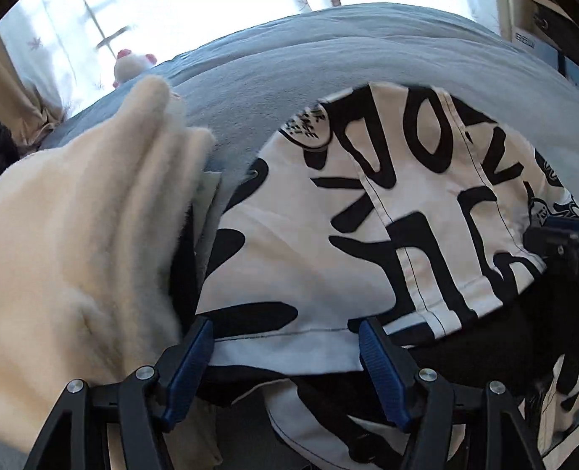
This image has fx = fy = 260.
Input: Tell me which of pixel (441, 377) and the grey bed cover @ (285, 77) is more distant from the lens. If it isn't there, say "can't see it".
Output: grey bed cover @ (285, 77)
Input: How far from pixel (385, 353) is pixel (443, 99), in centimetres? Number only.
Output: 16.6
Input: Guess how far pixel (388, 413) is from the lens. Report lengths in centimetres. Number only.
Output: 6.2
